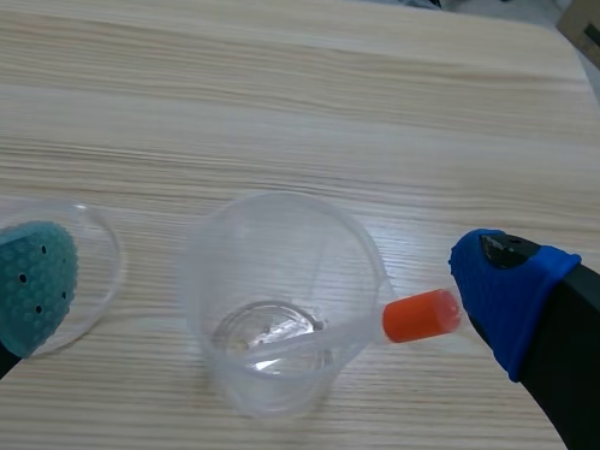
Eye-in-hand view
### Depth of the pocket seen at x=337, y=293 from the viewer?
I can't answer that: there isn't a pocket in the photo.

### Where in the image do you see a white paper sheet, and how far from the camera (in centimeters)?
This image doesn't seem to have a white paper sheet in it.

